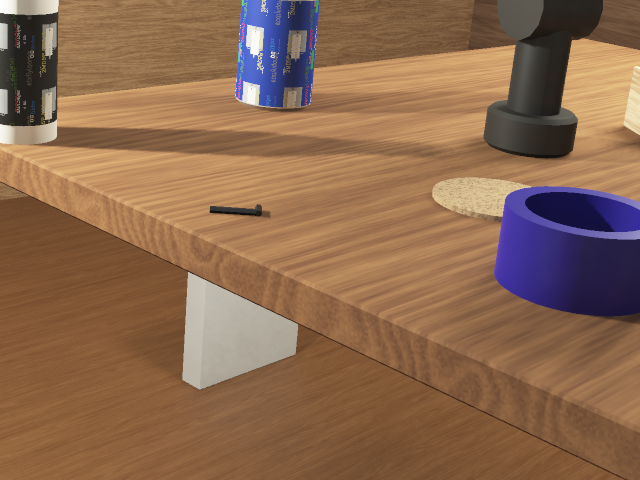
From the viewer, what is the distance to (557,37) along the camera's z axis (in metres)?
0.97

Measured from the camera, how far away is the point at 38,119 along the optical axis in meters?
0.89

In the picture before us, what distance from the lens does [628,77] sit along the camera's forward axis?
1.41 m

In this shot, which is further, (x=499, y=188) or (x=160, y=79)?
(x=160, y=79)

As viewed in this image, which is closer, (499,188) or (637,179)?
(499,188)

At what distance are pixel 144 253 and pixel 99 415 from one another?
89.8cm

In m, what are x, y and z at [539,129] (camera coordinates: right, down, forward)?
(0.191, -0.096, 0.978)

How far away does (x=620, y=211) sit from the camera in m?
0.71

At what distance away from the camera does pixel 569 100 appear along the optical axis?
1242 mm

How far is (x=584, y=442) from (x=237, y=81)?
0.62m

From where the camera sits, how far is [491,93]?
1240 mm

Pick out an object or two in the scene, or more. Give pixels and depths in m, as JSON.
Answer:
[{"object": "hex key", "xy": [237, 210], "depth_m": 0.770}]

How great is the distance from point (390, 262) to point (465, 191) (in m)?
0.17

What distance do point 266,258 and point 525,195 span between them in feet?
0.55

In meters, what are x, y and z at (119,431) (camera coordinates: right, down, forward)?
(-0.382, 0.365, 2.141)

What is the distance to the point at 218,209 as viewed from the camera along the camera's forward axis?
30.27 inches

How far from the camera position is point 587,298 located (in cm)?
65.3

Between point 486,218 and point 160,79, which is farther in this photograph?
point 160,79
